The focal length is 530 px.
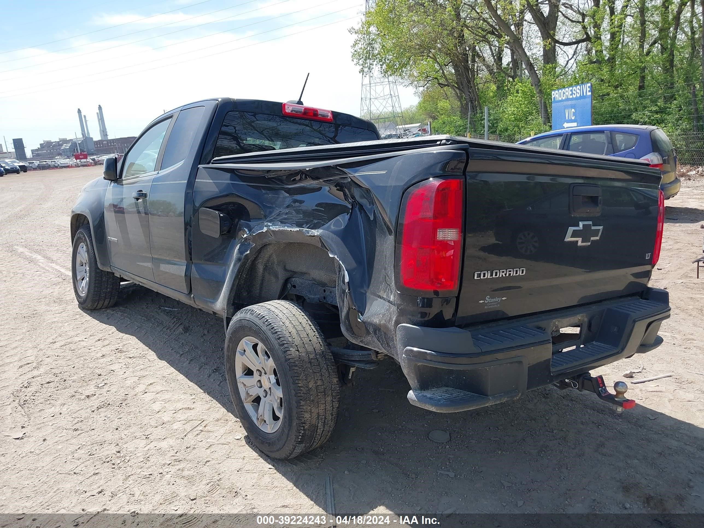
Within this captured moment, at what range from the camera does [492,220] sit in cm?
225

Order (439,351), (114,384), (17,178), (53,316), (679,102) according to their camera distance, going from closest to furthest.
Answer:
1. (439,351)
2. (114,384)
3. (53,316)
4. (679,102)
5. (17,178)

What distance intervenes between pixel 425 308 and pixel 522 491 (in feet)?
3.85

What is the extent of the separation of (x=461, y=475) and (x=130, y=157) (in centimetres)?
404

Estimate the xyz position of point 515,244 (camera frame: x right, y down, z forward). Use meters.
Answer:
(0.73, -0.09, 2.34)

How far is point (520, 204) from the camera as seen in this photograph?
92.0 inches

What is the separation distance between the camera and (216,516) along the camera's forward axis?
2.49 metres

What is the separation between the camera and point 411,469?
9.27 feet

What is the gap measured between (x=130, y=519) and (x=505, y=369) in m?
1.87

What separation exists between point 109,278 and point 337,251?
3.84 m

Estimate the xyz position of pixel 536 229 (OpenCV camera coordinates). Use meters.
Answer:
(0.85, -0.16, 2.41)

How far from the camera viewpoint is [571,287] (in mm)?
2650

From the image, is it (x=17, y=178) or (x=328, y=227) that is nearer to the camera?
(x=328, y=227)

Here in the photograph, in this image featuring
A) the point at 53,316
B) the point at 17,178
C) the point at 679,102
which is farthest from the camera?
the point at 17,178

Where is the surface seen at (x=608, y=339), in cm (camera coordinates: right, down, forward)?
(135, 39, 275)

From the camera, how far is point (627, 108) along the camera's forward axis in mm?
16484

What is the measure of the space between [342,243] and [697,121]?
53.4 feet

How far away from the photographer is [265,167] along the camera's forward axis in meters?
2.98

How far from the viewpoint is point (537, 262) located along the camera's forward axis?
8.02 ft

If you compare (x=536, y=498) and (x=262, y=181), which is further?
(x=262, y=181)

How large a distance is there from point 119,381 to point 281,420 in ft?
5.95

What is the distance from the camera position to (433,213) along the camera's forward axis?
6.96 ft

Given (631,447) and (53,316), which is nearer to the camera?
(631,447)
